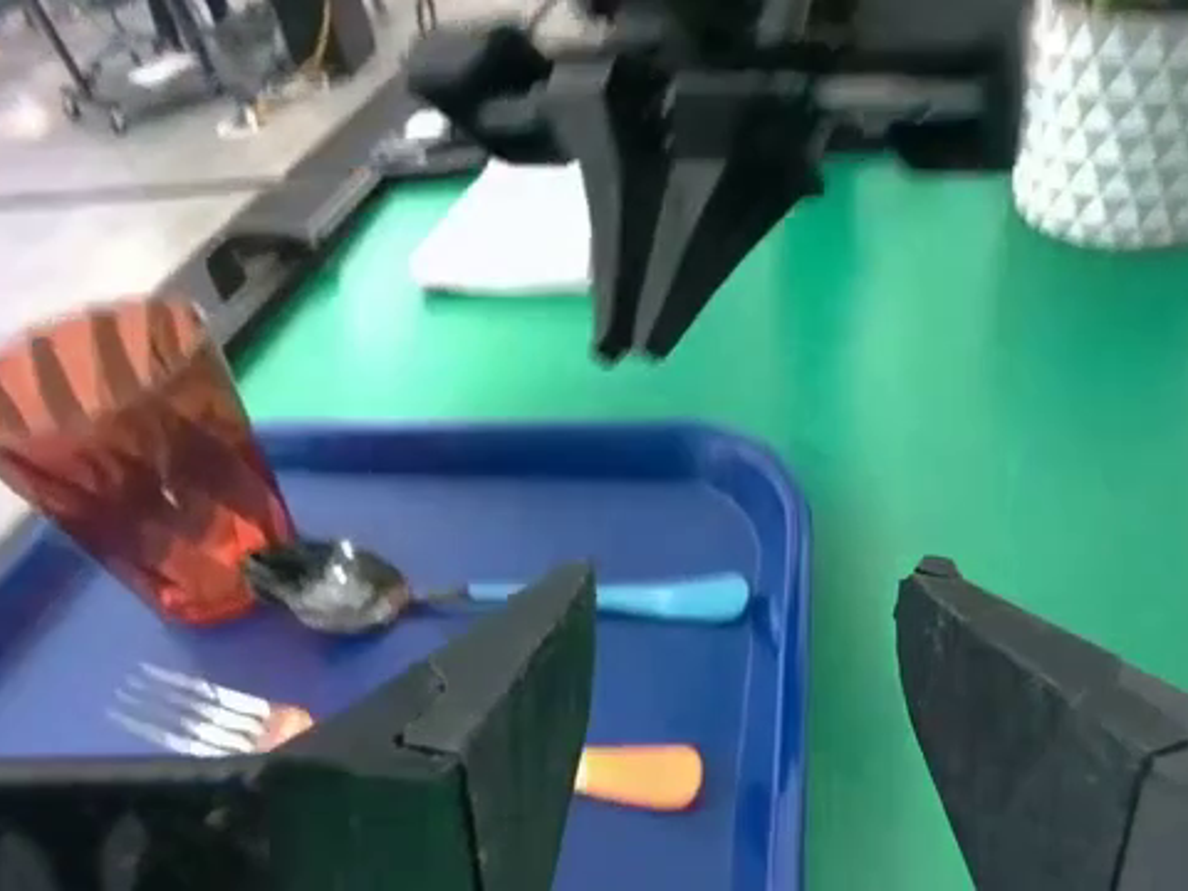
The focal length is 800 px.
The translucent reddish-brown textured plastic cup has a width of 0.090 m.
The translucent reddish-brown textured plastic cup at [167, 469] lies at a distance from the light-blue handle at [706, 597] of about 0.220 m.
